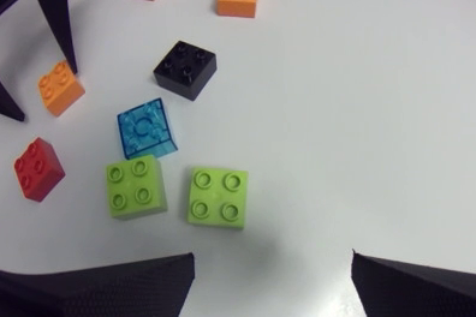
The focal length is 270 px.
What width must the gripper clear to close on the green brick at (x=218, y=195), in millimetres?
Roughly 32 mm
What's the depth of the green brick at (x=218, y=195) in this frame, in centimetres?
Roughly 14.4 cm
